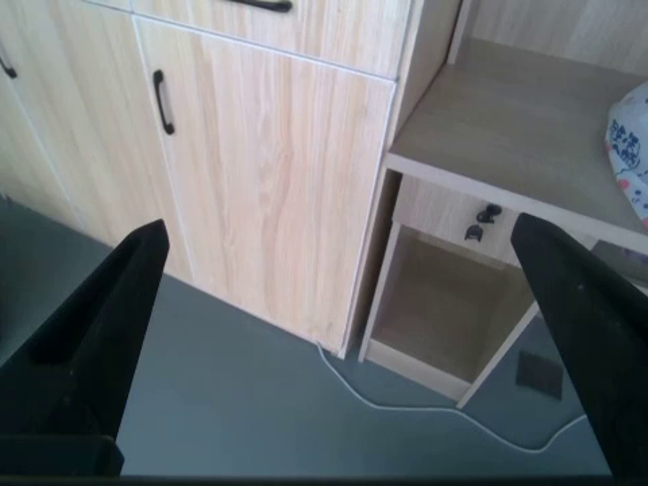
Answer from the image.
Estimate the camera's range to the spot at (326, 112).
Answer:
64 centimeters.
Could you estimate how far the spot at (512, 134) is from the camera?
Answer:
70 centimeters.
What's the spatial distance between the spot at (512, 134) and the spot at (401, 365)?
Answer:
60 centimeters.
